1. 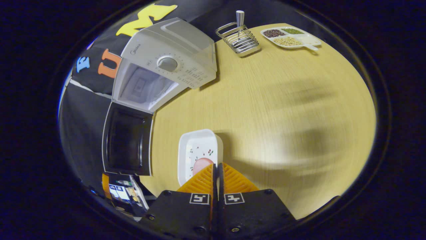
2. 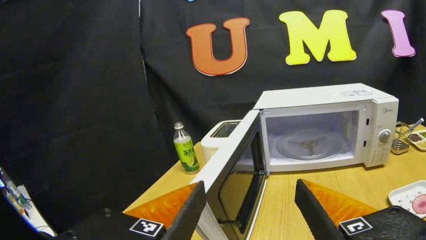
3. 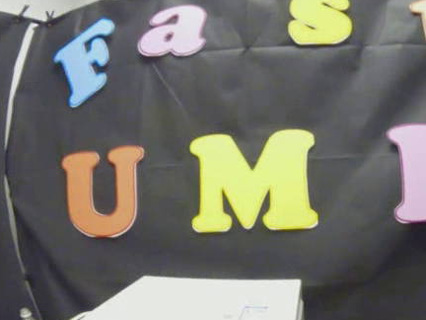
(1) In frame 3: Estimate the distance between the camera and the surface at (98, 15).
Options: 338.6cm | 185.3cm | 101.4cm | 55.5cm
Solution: 101.4cm
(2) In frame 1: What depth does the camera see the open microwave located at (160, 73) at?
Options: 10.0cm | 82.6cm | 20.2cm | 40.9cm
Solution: 20.2cm
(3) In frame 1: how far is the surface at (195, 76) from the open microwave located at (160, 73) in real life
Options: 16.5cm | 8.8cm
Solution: 8.8cm
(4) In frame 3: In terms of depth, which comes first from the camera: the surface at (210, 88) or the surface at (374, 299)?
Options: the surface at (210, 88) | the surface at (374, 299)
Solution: the surface at (374, 299)
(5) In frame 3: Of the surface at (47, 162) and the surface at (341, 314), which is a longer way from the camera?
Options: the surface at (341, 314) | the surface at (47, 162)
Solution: the surface at (47, 162)
